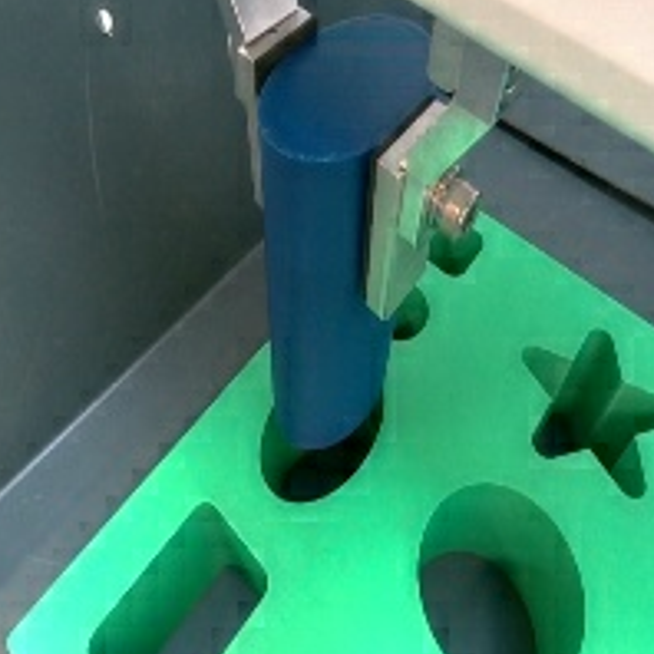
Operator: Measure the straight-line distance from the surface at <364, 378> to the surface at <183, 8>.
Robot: About 16.2 centimeters
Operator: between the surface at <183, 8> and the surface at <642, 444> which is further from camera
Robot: The surface at <183, 8>
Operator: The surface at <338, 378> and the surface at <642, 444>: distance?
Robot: About 12.0 centimeters
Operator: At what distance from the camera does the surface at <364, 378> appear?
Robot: About 16.3 centimeters
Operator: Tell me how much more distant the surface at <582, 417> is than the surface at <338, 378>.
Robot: About 7.9 centimeters
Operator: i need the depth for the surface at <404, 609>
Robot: About 16.6 centimeters
